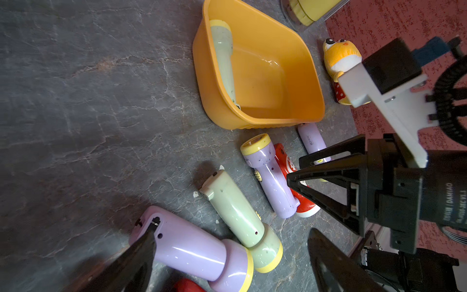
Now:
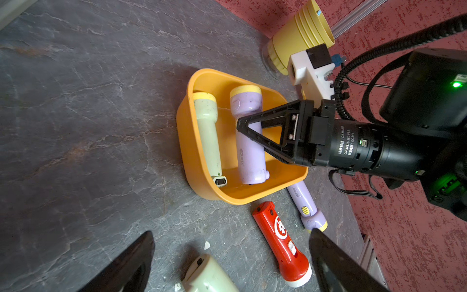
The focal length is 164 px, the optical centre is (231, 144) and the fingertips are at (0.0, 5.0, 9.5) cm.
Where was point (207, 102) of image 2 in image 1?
[222, 29]
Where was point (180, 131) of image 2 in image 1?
[196, 62]
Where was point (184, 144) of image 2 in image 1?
[201, 70]
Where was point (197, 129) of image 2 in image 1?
[214, 53]
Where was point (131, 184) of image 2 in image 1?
[153, 101]
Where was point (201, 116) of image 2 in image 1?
[217, 42]
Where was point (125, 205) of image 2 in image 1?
[149, 118]
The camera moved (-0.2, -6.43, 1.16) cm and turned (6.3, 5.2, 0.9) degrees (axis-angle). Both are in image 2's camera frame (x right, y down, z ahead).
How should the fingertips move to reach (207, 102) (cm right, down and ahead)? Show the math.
Same point in image 1: (222, 29)
Lens distortion: small, but non-square pixels can throw off triangulation
Estimated depth ≈ 21.5 cm
Right of the camera ≈ -3.2 cm
Down from the camera ≈ -5.2 cm
Offset = (right, down, depth) - fingertips = (-3.2, -5.2, 21.5) - (0.0, 5.0, 9.5) = (-3.2, -10.2, 12.0) cm
Between the fingers? no
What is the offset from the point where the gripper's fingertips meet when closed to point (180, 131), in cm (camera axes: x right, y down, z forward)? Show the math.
Same point in image 1: (196, 62)
Lens distortion: small, but non-square pixels can throw off triangulation
Estimated depth ≈ 20.9 cm
Right of the camera ≈ -6.5 cm
Down from the camera ≈ -1.5 cm
Offset = (right, down, depth) - fingertips = (-6.5, -1.5, 20.9) - (0.0, 5.0, 9.5) = (-6.5, -6.5, 11.4) cm
Between the fingers? no
